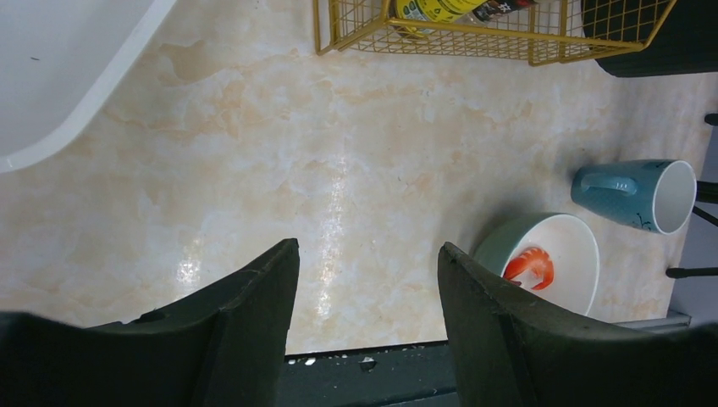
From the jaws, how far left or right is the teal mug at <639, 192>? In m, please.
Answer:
0.29 metres right to line up with the teal mug at <639, 192>.
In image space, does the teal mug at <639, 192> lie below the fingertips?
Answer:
No.
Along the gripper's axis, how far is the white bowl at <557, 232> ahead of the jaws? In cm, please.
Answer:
About 16 centimetres.
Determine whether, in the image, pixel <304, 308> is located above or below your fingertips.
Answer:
In the image, pixel <304, 308> is below the fingertips.
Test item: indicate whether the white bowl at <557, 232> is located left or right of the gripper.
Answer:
Right, I think.
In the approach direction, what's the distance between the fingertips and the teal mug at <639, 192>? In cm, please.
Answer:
Something like 18 centimetres.
